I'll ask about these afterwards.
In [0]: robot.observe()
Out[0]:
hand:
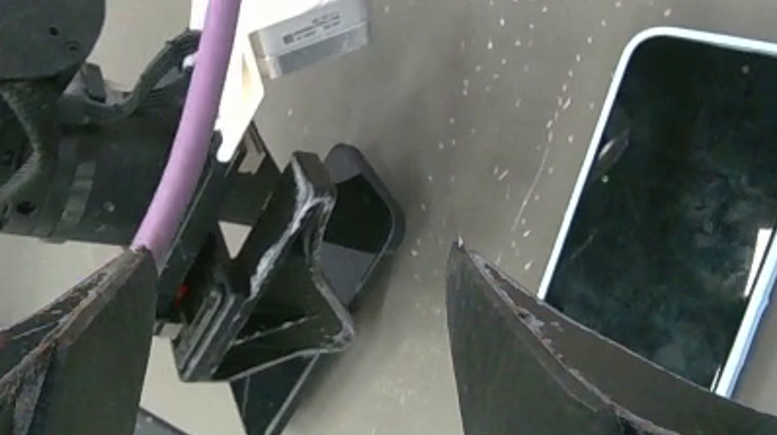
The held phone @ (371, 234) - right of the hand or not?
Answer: yes
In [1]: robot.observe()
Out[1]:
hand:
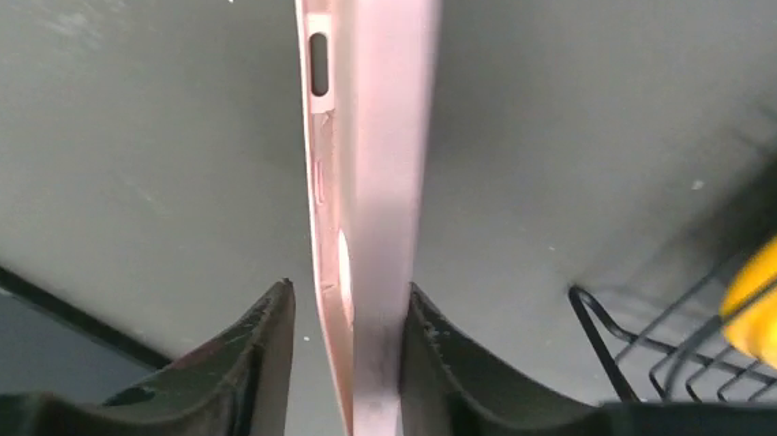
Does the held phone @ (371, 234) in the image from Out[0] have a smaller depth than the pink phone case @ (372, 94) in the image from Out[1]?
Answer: no
